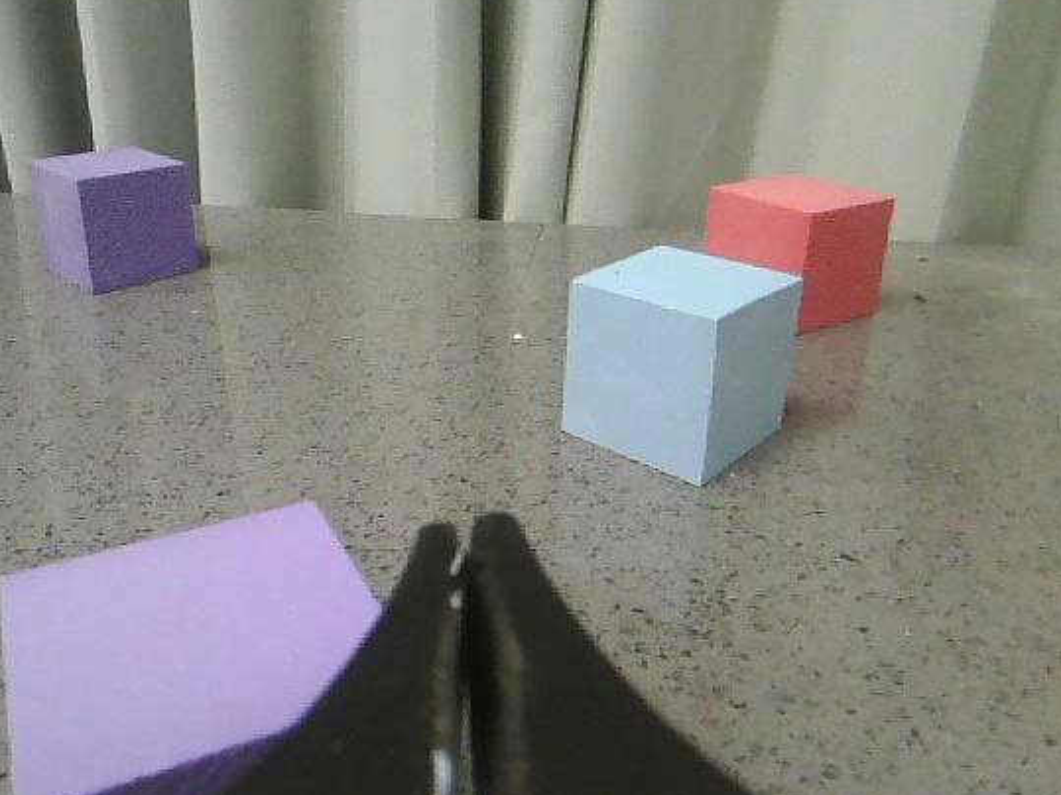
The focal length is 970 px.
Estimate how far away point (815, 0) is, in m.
0.586
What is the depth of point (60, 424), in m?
0.365
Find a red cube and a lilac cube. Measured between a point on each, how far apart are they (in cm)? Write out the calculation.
Red cube: at (800, 246), depth ≈ 44.4 cm
Lilac cube: at (178, 656), depth ≈ 16.1 cm
Gap across the image ≈ 22.0 cm
Depth gap = 44.4 − 16.1 = 28.3 cm
Total distance = √(gap across the image² + depth gap²) = √(22.0² + 28.3²) = 35.8 cm
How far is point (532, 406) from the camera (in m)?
0.384
